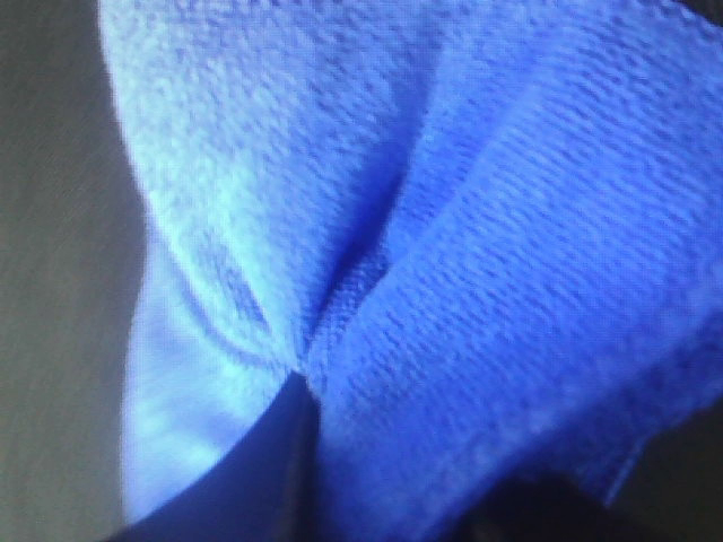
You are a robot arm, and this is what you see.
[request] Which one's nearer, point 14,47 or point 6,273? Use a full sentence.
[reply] Of point 14,47 and point 6,273, the camera is closer to point 14,47.
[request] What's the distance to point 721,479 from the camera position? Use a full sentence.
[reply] In camera coordinates, point 721,479 has a depth of 0.108 meters.
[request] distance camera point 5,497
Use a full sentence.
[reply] In camera coordinates, point 5,497 has a depth of 0.229 meters.
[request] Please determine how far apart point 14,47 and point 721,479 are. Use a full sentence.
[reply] Measured in 3D, the distance from point 14,47 to point 721,479 is 0.210 meters.
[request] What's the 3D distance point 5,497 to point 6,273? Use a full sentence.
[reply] Going straight from point 5,497 to point 6,273 covers 0.100 meters.
